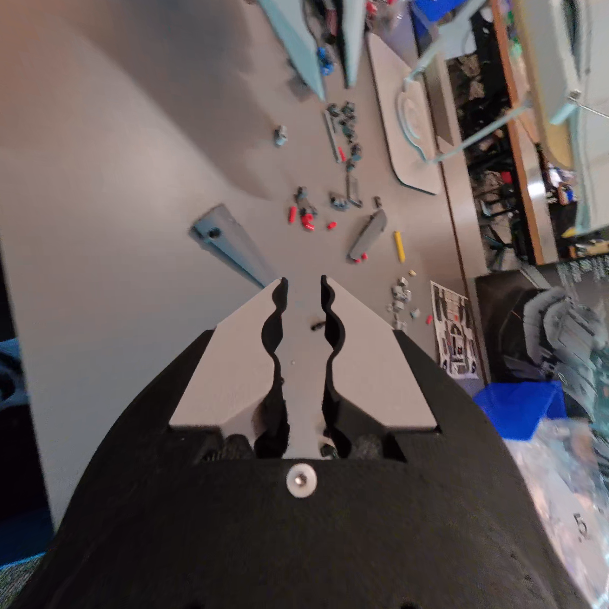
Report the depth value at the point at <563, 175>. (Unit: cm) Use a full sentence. Along the camera's viewing axis, the point at <563, 175> is 290cm out.
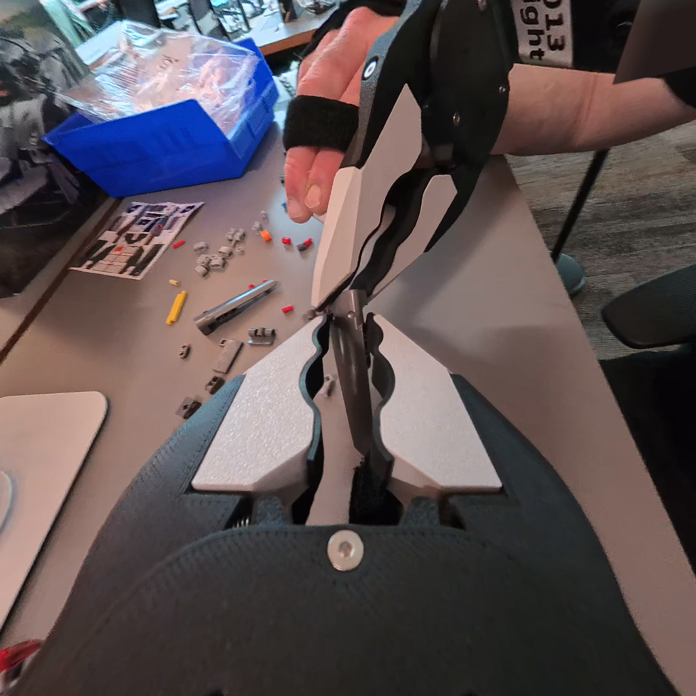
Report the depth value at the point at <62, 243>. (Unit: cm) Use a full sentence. Along the camera's viewing axis, the point at <62, 243> is 46cm out.
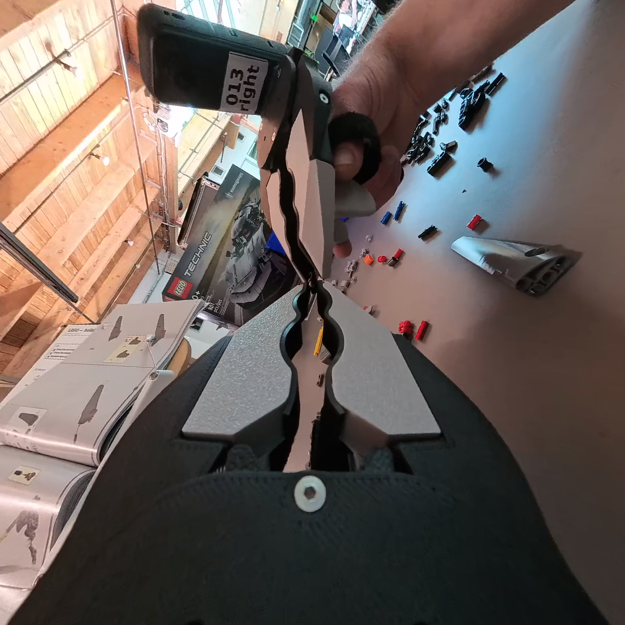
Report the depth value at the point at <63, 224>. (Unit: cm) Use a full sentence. Along the camera's viewing axis, the point at <63, 224> is 398cm out.
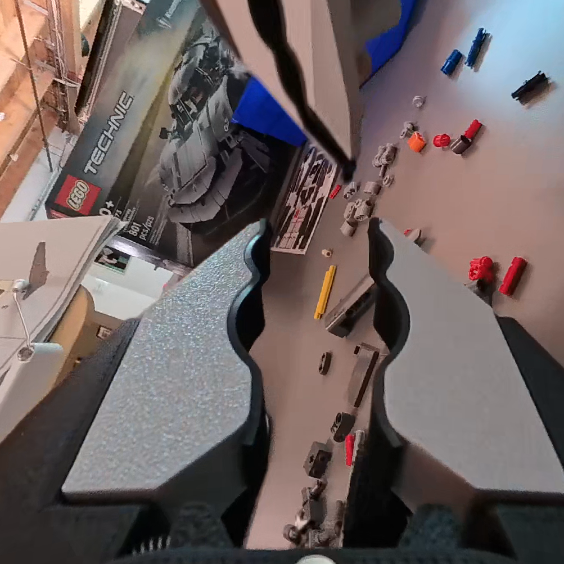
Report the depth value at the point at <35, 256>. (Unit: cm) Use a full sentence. Along the camera's viewing axis, the point at <35, 256> is 43cm out.
